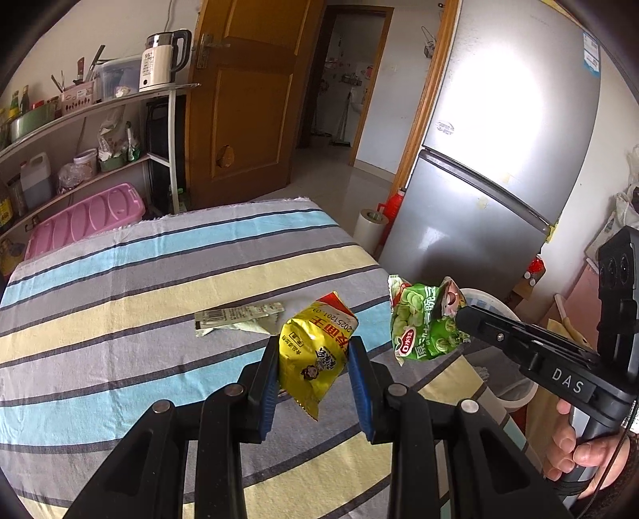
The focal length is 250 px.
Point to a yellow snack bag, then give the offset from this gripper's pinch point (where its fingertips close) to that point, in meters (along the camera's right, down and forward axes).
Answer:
(316, 355), offset (0.000, -0.001, -0.026)

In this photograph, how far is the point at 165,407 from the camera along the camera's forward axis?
6.3cm

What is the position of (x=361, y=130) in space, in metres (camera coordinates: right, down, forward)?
(0.458, -1.541, 2.181)

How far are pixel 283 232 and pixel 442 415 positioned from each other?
0.306 metres

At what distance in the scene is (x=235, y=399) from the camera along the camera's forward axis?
7.2 cm

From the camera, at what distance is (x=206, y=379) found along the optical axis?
0.561 feet

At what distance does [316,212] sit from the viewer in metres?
0.400

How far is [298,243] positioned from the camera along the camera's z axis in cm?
32.4

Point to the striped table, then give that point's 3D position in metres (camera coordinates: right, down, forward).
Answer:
[120,319], at (-0.195, 0.040, 0.184)

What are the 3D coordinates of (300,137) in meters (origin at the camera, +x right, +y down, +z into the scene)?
(-0.197, -1.693, 2.587)

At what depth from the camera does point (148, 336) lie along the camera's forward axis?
182 millimetres

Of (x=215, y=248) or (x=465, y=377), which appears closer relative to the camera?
(x=465, y=377)

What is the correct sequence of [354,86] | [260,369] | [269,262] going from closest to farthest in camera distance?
[260,369] < [269,262] < [354,86]

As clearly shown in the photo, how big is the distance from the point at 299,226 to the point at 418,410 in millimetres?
321

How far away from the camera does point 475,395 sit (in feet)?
0.643

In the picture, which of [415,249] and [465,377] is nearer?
[465,377]

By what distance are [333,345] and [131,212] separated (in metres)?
0.846

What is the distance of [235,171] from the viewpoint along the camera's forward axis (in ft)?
3.940

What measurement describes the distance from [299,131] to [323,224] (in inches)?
106.62
